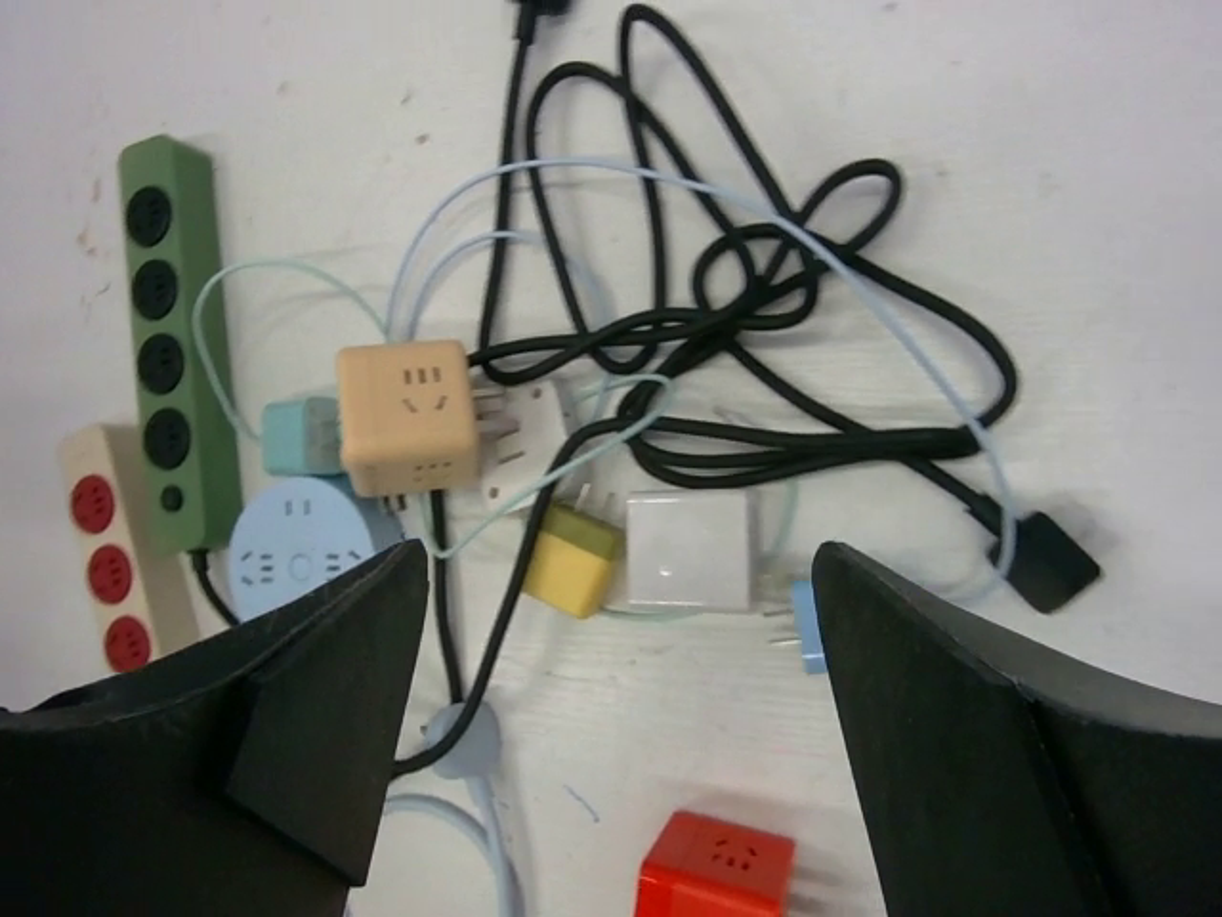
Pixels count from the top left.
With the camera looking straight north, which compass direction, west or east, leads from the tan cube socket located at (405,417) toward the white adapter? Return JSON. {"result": "east"}
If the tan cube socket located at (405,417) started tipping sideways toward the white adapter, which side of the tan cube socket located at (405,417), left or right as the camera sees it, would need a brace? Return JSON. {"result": "right"}
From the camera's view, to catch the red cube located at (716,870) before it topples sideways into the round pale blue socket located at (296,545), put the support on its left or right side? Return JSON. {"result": "left"}
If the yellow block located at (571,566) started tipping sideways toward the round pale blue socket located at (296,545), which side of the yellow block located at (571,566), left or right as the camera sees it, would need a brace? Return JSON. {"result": "left"}
